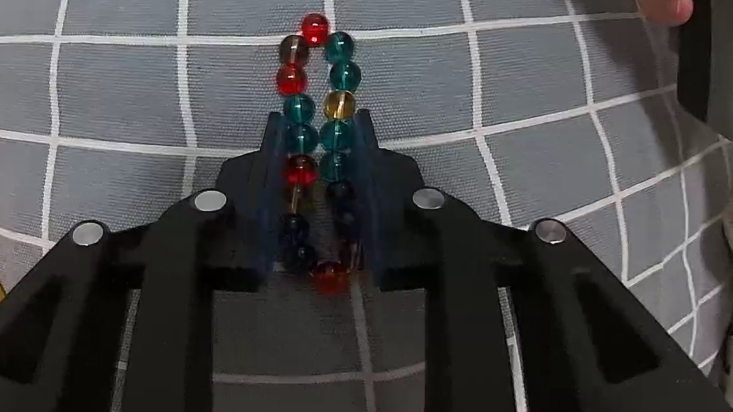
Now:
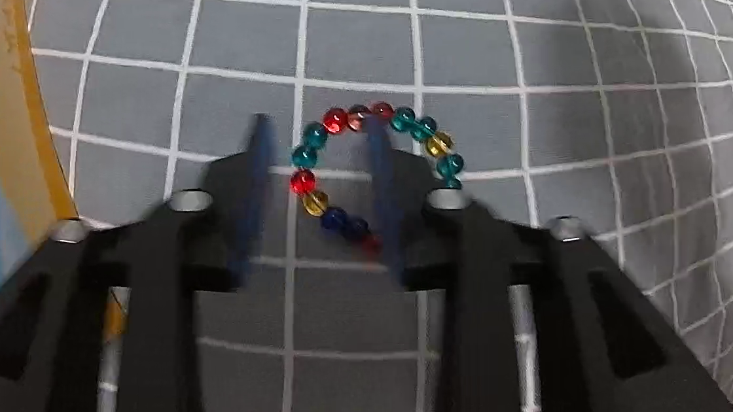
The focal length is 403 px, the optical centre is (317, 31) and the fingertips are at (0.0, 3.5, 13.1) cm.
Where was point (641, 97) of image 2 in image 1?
[626, 27]
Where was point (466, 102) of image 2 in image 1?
[394, 48]
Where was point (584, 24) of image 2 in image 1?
out of view
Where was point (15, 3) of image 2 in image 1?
out of view
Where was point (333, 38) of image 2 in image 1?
out of view
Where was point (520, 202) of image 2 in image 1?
[481, 177]
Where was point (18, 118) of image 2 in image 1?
out of view
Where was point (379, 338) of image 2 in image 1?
[322, 357]
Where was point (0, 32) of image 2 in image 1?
out of view
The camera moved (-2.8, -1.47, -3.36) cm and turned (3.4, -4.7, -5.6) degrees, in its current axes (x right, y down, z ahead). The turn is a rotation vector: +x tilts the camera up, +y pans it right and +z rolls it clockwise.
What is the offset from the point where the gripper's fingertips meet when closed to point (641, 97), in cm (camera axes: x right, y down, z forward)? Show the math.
In image 1: (626, 27)
Lens distortion: too large to triangulate
Depth ≈ 16.4 cm
Right of the camera ≈ 17.6 cm
Down from the camera ≈ 3.6 cm
From the fingertips = (right, down, depth) − fingertips = (17.6, 3.6, 16.4) − (0.0, 3.5, 13.1) = (17.6, 0.1, 3.3) cm
Between the fingers? no
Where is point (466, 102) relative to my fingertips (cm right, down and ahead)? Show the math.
In image 1: (394, 48)
Lens distortion: too large to triangulate
Depth ≈ 16.4 cm
Right of the camera ≈ 6.4 cm
Down from the camera ≈ 3.1 cm
From the fingertips = (right, down, depth) − fingertips = (6.4, 3.1, 16.4) − (0.0, 3.5, 13.1) = (6.4, -0.4, 3.3) cm
Between the fingers? no
